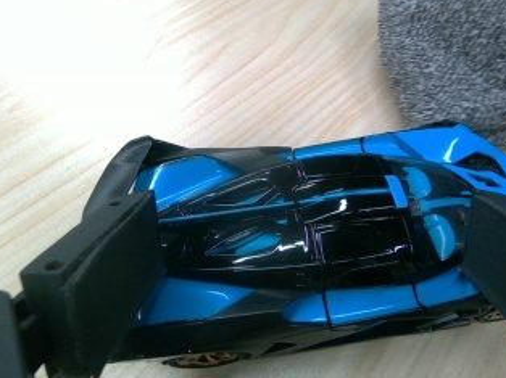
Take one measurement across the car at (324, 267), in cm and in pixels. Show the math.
Physical size ≈ 6.3 cm
Edges: (320, 145), (328, 343)
Size in the image = sqrt((328 - 320)^2 + (343 - 145)^2) = 198 px
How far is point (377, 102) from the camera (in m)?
0.17
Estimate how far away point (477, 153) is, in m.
0.12
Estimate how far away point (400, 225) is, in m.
0.10
